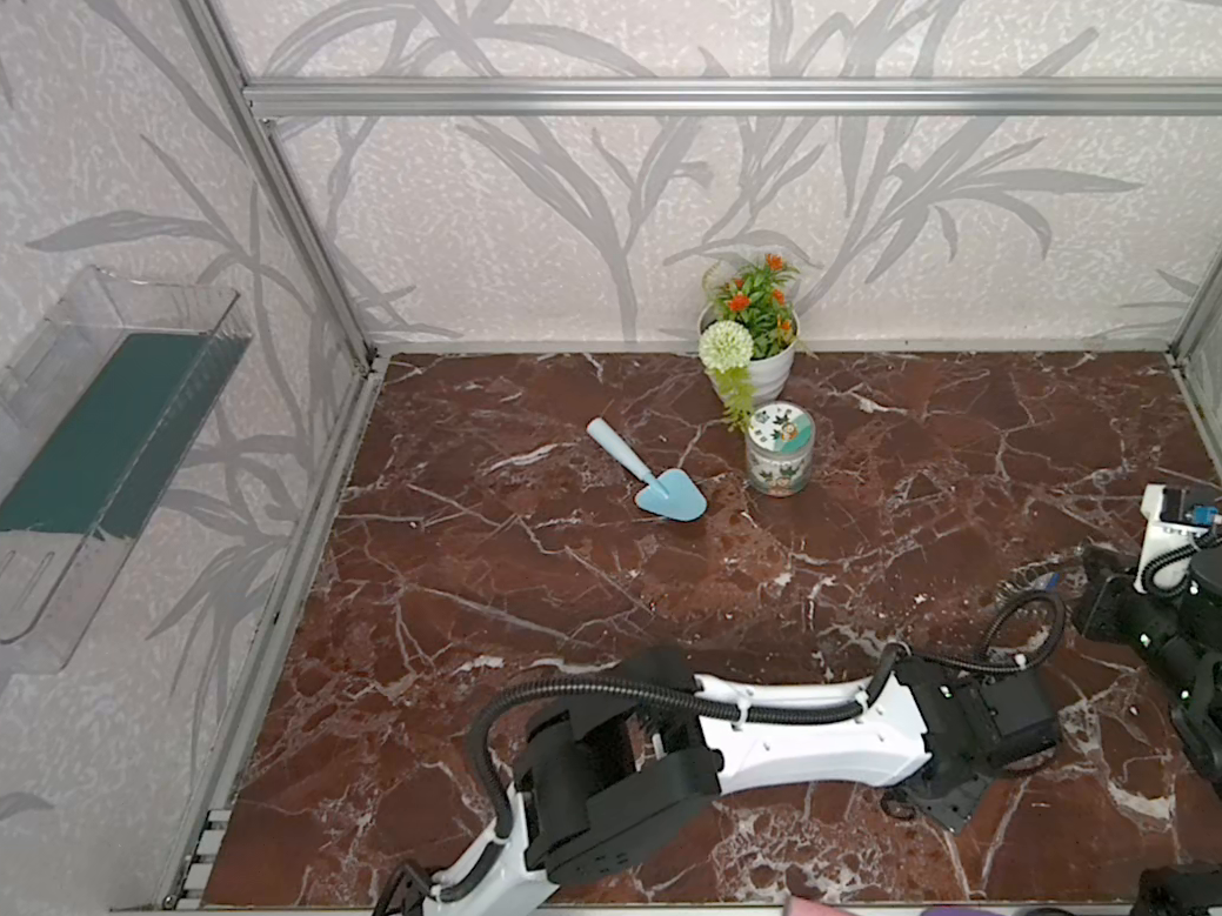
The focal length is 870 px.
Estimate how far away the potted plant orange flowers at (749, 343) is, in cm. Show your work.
Physical size ≈ 19.0 cm
Endpoints: (749, 267), (749, 419)
Size in the image = 419 - 267 = 152 px
Depth = focal length · physical size / size in the image = 870 · 19.0 / 152 = 108.8 cm
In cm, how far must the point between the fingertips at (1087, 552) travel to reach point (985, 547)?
22.2
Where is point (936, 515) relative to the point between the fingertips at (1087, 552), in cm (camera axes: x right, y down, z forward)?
-8.5, -0.9, 24.8
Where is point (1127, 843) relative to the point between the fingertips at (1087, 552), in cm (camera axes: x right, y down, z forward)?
3.8, 27.7, 0.1
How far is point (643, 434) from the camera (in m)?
1.147
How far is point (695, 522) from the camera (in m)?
1.043
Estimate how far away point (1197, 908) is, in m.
0.647
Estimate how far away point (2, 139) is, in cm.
67.9
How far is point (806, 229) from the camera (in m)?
1.142
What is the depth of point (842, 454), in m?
1.126
